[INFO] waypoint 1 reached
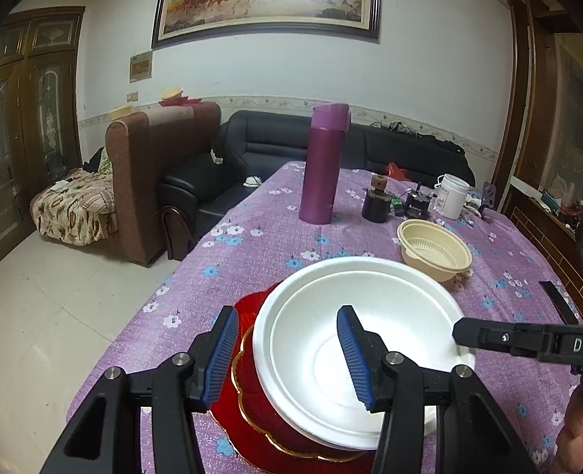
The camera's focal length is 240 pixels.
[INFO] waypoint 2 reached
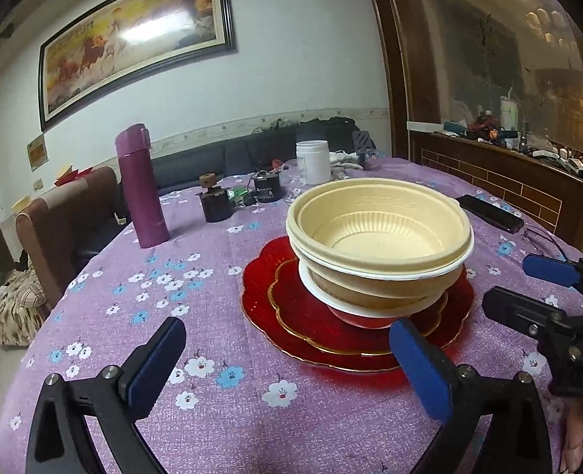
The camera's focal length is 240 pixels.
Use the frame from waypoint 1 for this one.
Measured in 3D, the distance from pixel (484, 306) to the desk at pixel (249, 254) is 398 millimetres.
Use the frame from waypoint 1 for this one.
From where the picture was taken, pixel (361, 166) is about 1497 millimetres away.
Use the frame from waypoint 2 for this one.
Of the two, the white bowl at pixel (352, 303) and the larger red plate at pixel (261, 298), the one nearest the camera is the white bowl.
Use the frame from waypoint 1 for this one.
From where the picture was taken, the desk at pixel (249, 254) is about 352 millimetres away.
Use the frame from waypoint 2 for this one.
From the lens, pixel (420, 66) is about 1177 millimetres away.
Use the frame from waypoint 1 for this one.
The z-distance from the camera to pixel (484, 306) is 301 millimetres.
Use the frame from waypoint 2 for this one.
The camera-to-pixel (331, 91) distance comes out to 1670 millimetres.
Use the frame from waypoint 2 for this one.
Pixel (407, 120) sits 1475 millimetres from the camera.
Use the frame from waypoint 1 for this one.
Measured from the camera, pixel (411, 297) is 178 millimetres away.
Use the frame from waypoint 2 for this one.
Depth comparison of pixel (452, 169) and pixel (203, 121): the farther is pixel (203, 121).
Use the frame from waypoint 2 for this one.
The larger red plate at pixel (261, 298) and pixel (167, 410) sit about 131 millimetres from each other.
